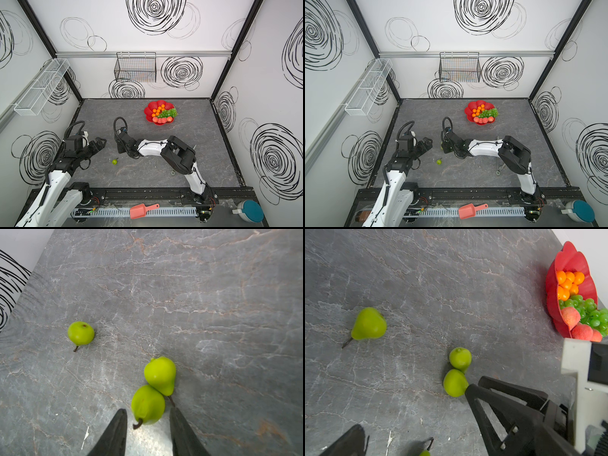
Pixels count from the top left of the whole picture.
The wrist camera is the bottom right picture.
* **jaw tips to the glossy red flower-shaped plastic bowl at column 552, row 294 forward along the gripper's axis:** 0.318 m
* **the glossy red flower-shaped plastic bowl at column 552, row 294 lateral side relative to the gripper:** Right
